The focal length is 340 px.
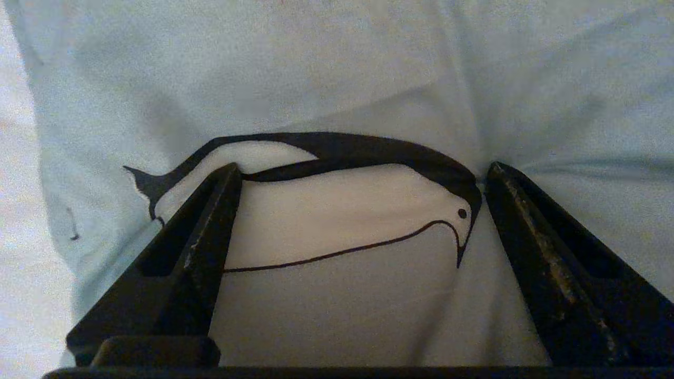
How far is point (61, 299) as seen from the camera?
0.620ft
